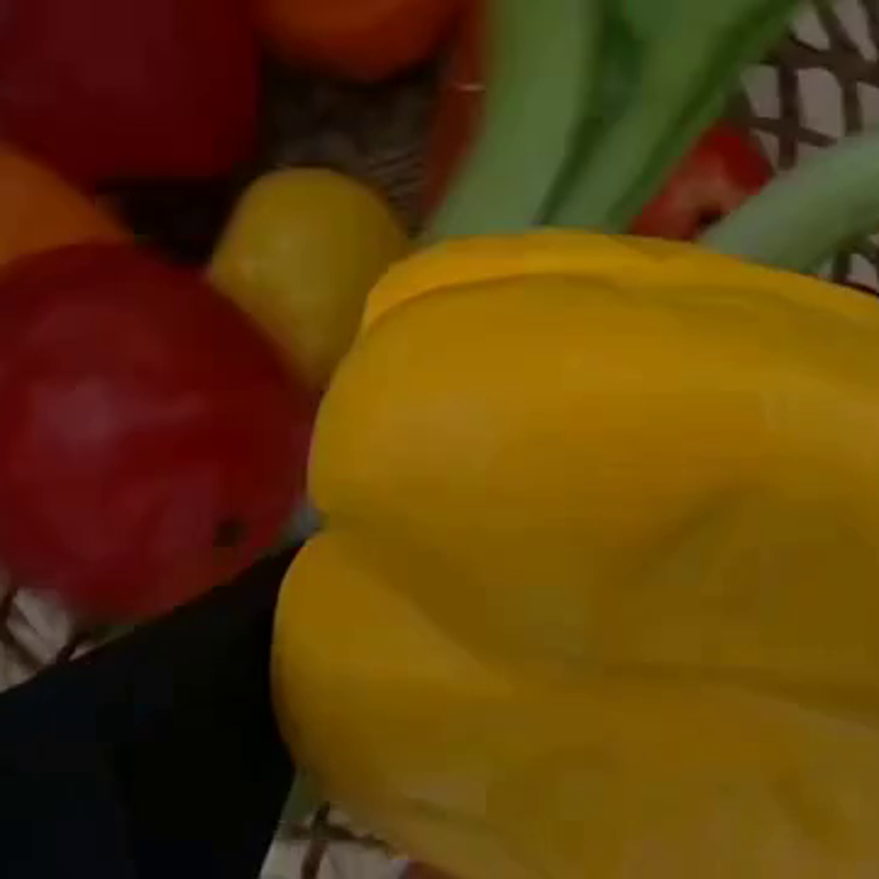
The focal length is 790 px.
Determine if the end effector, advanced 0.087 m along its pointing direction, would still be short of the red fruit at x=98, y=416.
no
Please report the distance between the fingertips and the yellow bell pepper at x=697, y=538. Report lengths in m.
0.048 m
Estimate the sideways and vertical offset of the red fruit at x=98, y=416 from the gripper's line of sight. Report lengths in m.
left 0.090 m, up 0.011 m
